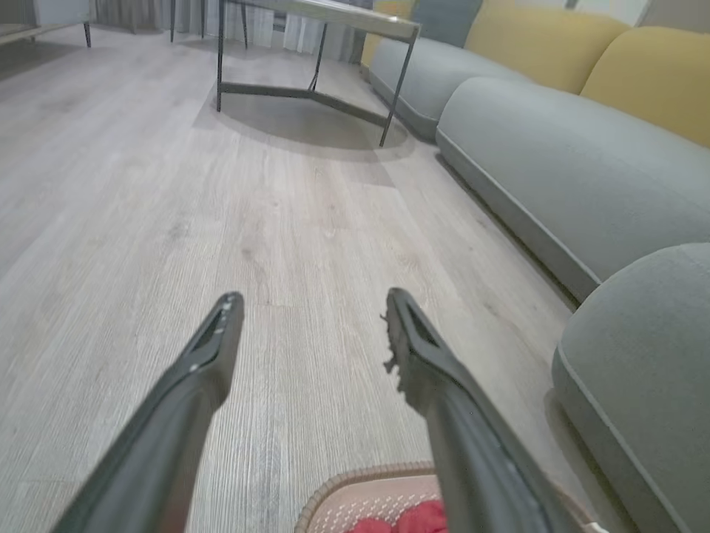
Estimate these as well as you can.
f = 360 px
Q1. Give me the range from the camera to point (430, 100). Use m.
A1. 1.655 m

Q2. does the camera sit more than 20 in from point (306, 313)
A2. yes

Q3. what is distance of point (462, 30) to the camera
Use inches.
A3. 100.1 in

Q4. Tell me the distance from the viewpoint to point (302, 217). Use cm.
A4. 95.8 cm

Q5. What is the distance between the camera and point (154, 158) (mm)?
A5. 1020 mm

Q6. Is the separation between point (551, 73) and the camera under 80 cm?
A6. no

